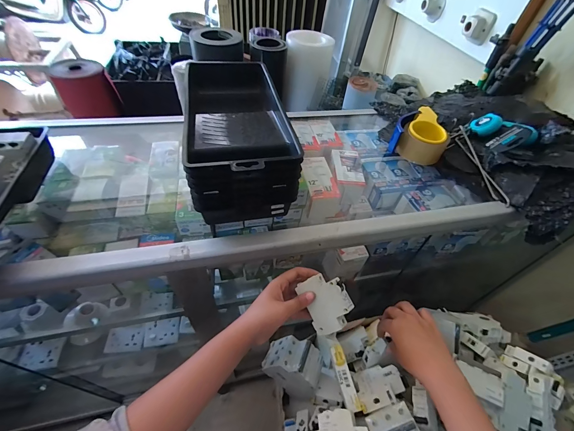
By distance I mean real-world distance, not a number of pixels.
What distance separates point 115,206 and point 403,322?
0.560m

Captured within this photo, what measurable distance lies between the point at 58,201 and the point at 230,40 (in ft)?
3.467

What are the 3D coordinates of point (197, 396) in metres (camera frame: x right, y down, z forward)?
(-0.106, 0.214, 0.328)

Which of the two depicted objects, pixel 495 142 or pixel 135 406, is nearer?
pixel 135 406

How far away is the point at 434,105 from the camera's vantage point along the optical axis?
0.737 m

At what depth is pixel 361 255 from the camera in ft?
1.882

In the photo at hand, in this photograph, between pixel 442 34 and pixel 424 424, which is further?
pixel 442 34

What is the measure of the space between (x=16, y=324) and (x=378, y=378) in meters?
0.929

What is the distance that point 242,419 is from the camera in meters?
1.220

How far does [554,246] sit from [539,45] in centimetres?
54.8

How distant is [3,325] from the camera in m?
0.718

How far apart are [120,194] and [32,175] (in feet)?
0.456

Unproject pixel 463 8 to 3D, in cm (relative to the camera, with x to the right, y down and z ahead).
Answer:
(69.0, -81.0, 104.2)

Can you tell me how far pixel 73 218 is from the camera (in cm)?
51.3

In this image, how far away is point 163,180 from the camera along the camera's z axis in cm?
61.0

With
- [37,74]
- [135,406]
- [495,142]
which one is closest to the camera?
[135,406]

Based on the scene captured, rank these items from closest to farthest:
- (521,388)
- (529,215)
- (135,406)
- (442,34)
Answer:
(135,406) → (521,388) → (529,215) → (442,34)

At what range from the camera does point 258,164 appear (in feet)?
1.103

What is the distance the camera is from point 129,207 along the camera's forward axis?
552mm

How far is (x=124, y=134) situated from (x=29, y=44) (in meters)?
1.017

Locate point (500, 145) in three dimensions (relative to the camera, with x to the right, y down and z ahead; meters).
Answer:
(0.459, -0.151, 0.575)

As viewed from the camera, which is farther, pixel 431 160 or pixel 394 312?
pixel 431 160

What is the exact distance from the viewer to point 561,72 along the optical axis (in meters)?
0.745
